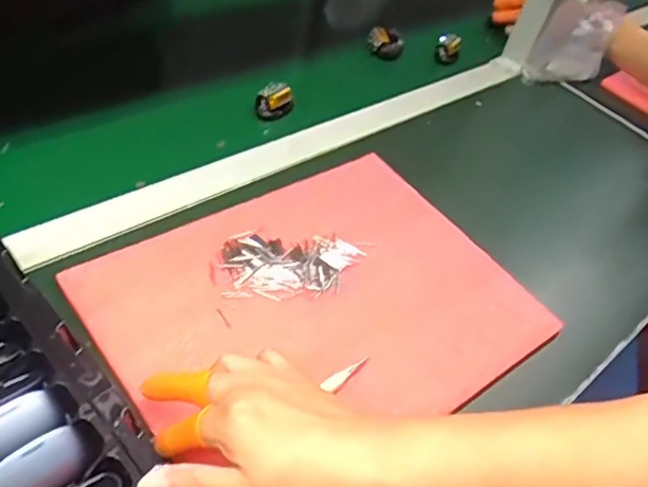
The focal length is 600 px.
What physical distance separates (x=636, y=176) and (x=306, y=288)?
0.625 metres

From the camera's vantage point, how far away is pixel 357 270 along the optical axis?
1.774 feet

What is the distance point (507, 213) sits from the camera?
114.1 centimetres

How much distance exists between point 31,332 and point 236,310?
0.148 meters

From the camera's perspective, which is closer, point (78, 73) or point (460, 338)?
point (460, 338)

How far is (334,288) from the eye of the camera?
0.517 m

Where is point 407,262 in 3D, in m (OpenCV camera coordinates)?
(0.077, 0.017, 0.557)

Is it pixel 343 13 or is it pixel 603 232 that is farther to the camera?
pixel 343 13

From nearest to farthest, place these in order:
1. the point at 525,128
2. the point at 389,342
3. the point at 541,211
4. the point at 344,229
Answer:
1. the point at 389,342
2. the point at 344,229
3. the point at 525,128
4. the point at 541,211

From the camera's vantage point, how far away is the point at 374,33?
2.765 ft

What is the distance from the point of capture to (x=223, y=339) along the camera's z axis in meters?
0.463

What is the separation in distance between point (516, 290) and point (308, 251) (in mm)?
193

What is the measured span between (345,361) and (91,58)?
69.4cm

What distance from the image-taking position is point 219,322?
1.549 ft

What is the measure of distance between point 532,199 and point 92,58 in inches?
30.47

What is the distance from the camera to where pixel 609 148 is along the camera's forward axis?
901 millimetres

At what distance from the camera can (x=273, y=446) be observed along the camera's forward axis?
0.320 m

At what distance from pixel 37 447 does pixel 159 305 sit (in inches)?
5.75

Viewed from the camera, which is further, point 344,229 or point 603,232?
point 603,232

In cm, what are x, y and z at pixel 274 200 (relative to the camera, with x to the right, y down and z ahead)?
(-4.7, -4.1, 57.4)

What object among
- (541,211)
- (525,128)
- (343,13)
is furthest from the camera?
(343,13)

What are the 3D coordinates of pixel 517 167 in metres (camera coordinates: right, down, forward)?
(0.342, -0.134, 1.067)

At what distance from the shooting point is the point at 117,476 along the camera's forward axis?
0.356 metres
